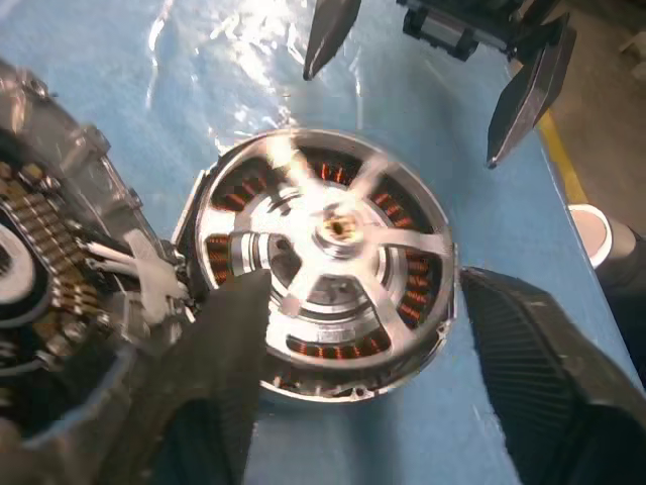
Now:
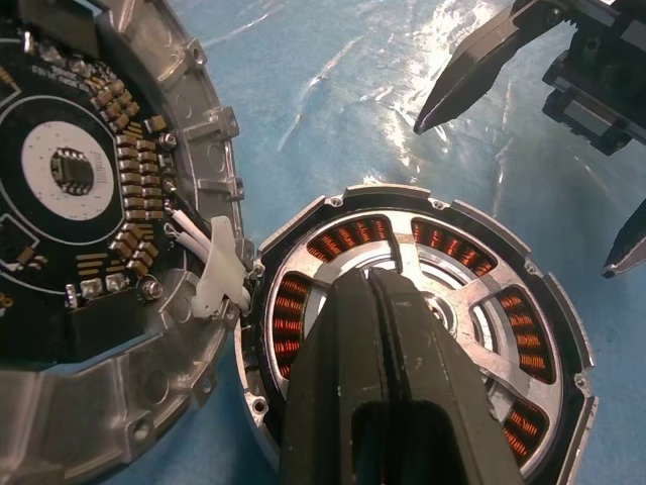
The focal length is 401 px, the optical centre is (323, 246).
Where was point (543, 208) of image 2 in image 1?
[398, 107]
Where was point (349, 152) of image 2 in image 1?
[218, 94]
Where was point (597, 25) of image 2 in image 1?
out of view
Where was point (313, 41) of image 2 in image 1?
out of view
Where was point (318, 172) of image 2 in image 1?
[195, 122]
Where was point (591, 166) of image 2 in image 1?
[429, 59]
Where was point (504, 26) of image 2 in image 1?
out of view
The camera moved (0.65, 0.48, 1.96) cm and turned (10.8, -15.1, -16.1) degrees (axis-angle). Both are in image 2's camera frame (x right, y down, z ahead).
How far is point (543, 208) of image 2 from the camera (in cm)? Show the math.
Match in image 1: (398, 107)
Lens distortion: small
With the camera's turn undone = (398, 107) rotated by (-10.8, 15.1, 16.1) degrees = (537, 220)
Parallax in y = 220 - 208 = 12 px
Pixels from centre = 220 - 246 = -26 px
Depth = (focal length * move down - pixels from centre * move ahead) / parallax = (401 * 0.48 - (-26) * 1.96) / 12 = (192.48 - (-50.96)) / 12 = 243.44 / 12 = 20.3 cm
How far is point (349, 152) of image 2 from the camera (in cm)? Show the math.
Match in image 1: (218, 94)
Lens distortion: small
With the camera's turn undone = (218, 94) rotated by (-10.8, 15.1, 16.1) degrees = (360, 170)
Parallax in y = 170 - 152 = 18 px
Pixels from centre = 170 - 246 = -76 px
Depth = (focal length * move down - pixels from centre * move ahead) / parallax = (401 * 0.48 - (-76) * 1.96) / 18 = (192.48 - (-148.96)) / 18 = 341.44 / 18 = 19.0 cm
